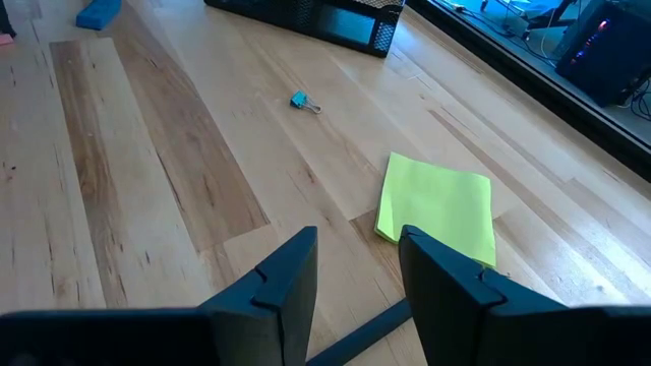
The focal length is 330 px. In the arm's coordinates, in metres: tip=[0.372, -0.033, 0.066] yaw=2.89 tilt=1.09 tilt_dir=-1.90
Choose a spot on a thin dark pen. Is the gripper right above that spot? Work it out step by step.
Thin dark pen: pixel (358, 333)
Where the gripper would land: (329, 322)
Offset right in the picture ≈ 0.015 m
Offset up in the picture ≈ -0.005 m
Picture right, in the arm's axes = (cos(yaw), sin(yaw)) = (cos(2.89), sin(2.89)) = (-0.969, 0.249)
Picture up, in the arm's axes = (-sin(yaw), cos(yaw)) = (-0.249, -0.969)
Move = offset right × picture right + offset up × picture up = 0.015 × (-0.969, 0.249) + (-0.005) × (-0.249, -0.969) = (-0.013, 0.009) m
Goal = tip + move = (0.372, -0.033) + (-0.013, 0.009) = (0.359, -0.024) m
Length of the move = √((-0.013)² + 0.009²) = 0.016 m
Lined up (within 0.02 m)? 0.016 < 0.02, so yes
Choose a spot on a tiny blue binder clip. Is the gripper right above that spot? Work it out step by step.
Tiny blue binder clip: pixel (300, 100)
Where the gripper would land: (329, 322)
Offset right in the picture ≈ -0.027 m
Offset up in the picture ≈ 0.171 m
Picture right, in the arm's axes = (cos(yaw), sin(yaw)) = (cos(2.89), sin(2.89)) = (-0.969, 0.249)
Picture up, in the arm's axes = (-sin(yaw), cos(yaw)) = (-0.249, -0.969)
Move = offset right × picture right + offset up × picture up = -0.027 × (-0.969, 0.249) + 0.171 × (-0.249, -0.969) = (-0.016, -0.172) m
Goal = tip + move = (0.372, -0.033) + (-0.016, -0.172) = (0.356, -0.205) m
Length of the move = √((-0.016)² + (-0.172)²) = 0.173 m
Lined up (within 0.02 m)? 0.173 ≥ 0.02, so no
